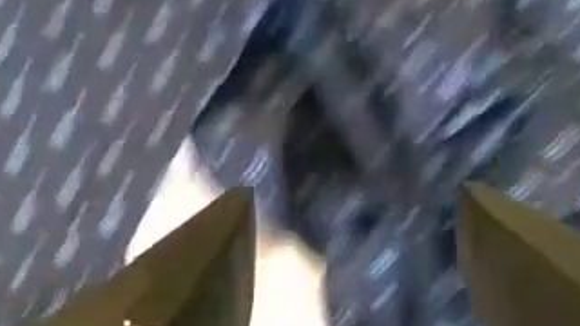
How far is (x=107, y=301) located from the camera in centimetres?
6.5

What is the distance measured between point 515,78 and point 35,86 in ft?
0.54

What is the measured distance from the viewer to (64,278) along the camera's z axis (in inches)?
8.34

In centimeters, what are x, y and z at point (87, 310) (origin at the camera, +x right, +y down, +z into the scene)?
(-2.1, 1.6, 6.4)

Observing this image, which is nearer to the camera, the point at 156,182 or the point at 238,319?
the point at 238,319

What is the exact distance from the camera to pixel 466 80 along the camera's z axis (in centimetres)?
19.4

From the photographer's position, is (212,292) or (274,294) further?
(274,294)

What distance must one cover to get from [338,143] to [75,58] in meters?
0.10

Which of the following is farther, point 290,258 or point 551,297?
point 290,258

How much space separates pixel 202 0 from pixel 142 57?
0.03m

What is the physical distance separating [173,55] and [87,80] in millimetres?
31

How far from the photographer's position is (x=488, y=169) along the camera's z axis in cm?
18.8

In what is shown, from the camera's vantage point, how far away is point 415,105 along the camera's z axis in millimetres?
193

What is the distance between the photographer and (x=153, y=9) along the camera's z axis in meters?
0.21

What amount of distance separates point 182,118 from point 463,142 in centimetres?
9.3

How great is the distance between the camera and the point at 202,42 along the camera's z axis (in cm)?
20.6

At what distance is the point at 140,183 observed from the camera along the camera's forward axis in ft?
0.64

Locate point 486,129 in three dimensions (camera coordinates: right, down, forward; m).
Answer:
(0.064, -0.011, 0.190)

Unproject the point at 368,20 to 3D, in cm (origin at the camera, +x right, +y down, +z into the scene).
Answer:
(2.8, -5.0, 20.3)

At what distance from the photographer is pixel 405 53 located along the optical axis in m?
0.20

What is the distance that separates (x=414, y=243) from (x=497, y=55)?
0.07 meters
